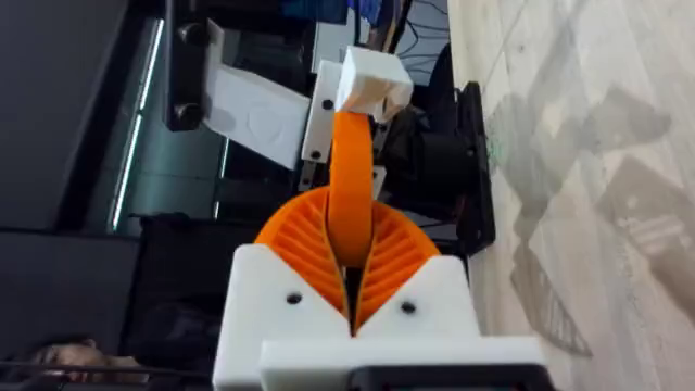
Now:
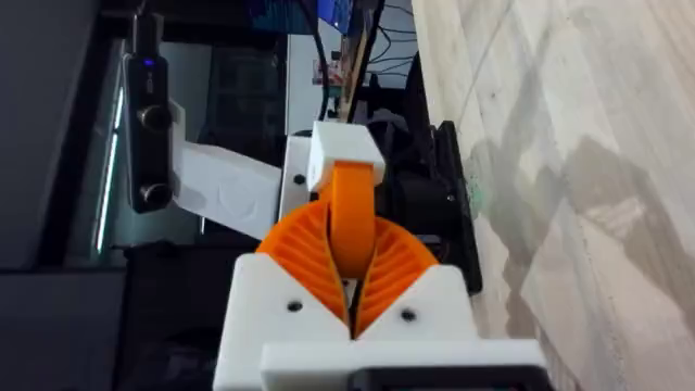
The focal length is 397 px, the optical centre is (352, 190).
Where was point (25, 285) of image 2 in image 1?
[43, 245]
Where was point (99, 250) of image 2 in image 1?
[115, 223]
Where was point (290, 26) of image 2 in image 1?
[320, 13]
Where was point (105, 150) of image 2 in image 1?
[129, 129]
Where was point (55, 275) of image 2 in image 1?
[73, 238]
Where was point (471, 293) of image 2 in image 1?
[485, 250]
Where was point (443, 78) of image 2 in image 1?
[470, 45]
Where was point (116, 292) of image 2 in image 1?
[129, 260]
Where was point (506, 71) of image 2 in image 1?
[536, 22]
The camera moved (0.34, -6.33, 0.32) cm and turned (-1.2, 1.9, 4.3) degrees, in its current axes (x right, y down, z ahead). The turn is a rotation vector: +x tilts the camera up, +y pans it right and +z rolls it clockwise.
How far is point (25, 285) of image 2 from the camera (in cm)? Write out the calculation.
In image 1: (43, 245)
Lens distortion: small
Without the rotation = (43, 245) rotated by (1.2, -1.9, -4.3) degrees = (27, 262)
Shift in y = 262 - 285 = -23 px
Pixels from centre = 262 - 190 = 72 px
Depth = (focal length * move down - pixels from centre * move ahead) / shift = (397 * (-6.33) - 72 * 0.32) / (-23) = (-2513.01 - 23.04) / (-23) = -2536.05 / (-23) = 110.3 cm
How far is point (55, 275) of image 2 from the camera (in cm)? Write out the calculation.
In image 1: (73, 238)
Lens distortion: small
Without the rotation = (73, 238) rotated by (1.2, -1.9, -4.3) degrees = (58, 252)
Shift in y = 252 - 275 = -23 px
Pixels from centre = 252 - 190 = 62 px
Depth = (focal length * move down - pixels from centre * move ahead) / shift = (397 * (-6.33) - 62 * 0.32) / (-23) = (-2513.01 - 19.84) / (-23) = -2532.85 / (-23) = 110.1 cm
